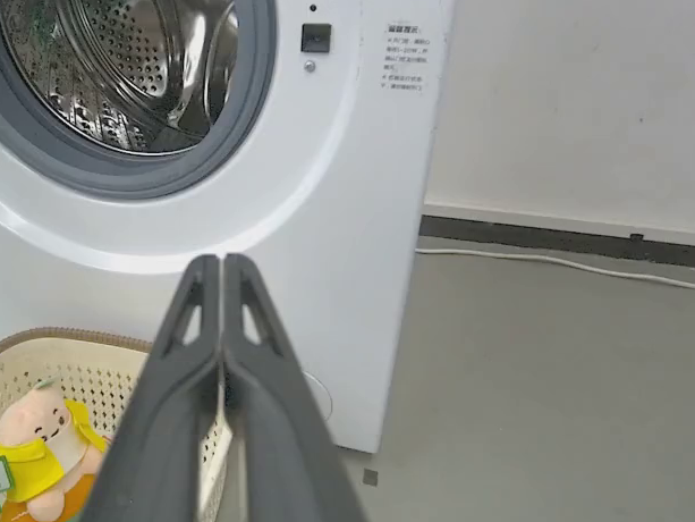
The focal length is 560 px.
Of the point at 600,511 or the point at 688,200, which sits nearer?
the point at 600,511

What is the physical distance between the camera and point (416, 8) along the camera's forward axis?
15.78 inches

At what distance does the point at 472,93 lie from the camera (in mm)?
979

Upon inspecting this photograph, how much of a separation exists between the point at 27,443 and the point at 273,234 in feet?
1.018

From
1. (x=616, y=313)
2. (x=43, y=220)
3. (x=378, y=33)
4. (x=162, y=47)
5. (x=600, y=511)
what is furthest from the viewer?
(x=616, y=313)

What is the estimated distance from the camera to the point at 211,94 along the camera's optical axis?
2.784 ft

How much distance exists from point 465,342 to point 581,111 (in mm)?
411

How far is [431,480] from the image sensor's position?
0.697 metres

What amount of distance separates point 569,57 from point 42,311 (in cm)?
84.9

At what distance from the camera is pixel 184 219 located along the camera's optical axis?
0.543 m

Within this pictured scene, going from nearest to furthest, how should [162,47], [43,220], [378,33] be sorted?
[378,33], [43,220], [162,47]

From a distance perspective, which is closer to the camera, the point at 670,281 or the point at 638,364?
the point at 638,364

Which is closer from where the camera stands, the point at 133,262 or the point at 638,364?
the point at 133,262

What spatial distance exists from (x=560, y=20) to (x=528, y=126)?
0.546 feet

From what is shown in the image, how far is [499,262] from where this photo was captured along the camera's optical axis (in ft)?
3.575

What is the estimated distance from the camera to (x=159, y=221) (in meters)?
0.546

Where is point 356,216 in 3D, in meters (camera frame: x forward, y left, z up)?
(0.496, -0.007, 0.039)

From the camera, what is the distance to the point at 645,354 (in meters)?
0.913

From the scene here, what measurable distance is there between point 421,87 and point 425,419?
18.78 inches

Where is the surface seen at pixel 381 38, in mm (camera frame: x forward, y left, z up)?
(413, -24, 161)

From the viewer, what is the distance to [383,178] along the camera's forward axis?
47.4 cm

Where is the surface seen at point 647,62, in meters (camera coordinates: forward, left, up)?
(0.928, -0.435, 0.295)

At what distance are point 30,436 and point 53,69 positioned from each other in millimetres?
457
